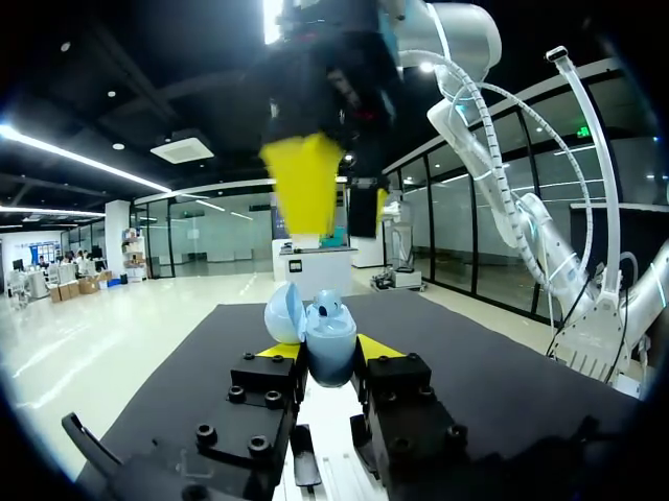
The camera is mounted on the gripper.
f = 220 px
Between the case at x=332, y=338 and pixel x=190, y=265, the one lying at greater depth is pixel x=190, y=265.
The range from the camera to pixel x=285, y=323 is ten centimetres.
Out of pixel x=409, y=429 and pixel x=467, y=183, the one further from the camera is pixel x=467, y=183.
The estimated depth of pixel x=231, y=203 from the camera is four hundred sixty-nine centimetres.
